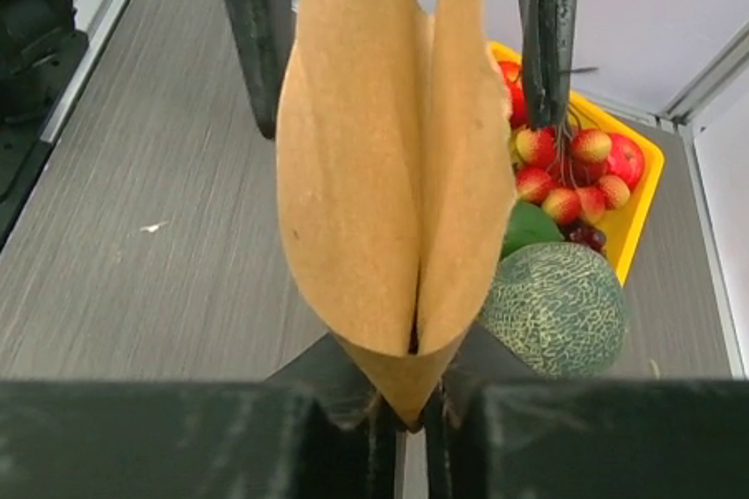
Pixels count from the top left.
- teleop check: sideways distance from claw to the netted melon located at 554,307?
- 9.6 cm right.
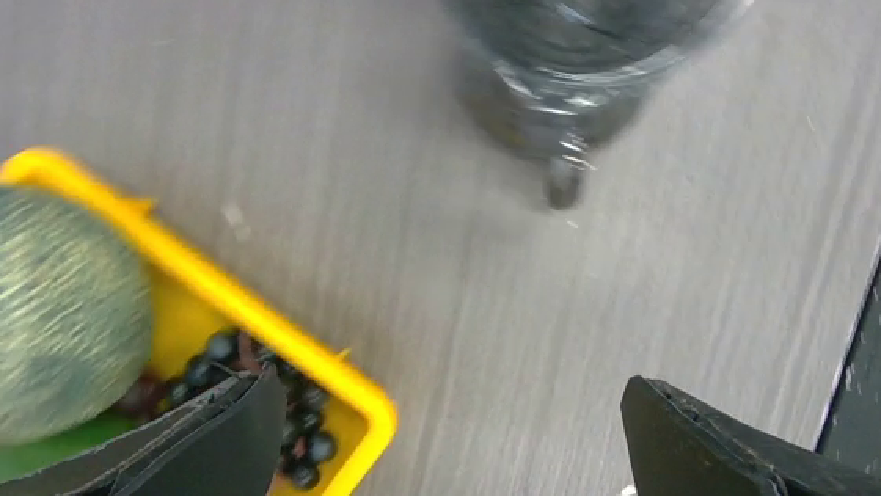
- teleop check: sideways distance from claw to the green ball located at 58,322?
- 16.7 cm left.
